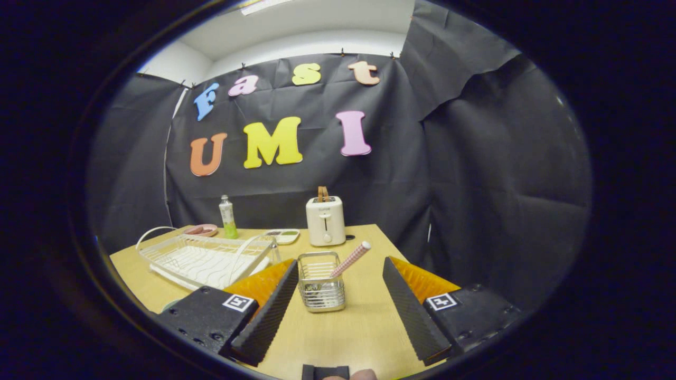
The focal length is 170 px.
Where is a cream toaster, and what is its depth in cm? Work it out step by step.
Position in the image: (325, 220)
Opposite edges: (307, 223), (344, 219)
Size in pixels = √((344 − 307)² + (223 − 219)²) = 37 px
Real size ≈ 12.0 cm
Depth = focal length × real size ÷ size in pixels = 170 × 12.0 ÷ 37 = 55.1 cm
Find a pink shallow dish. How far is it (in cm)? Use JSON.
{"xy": [200, 230], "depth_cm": 64.1}
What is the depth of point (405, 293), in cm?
8.1
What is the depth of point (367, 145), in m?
0.867
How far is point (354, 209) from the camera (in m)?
0.900
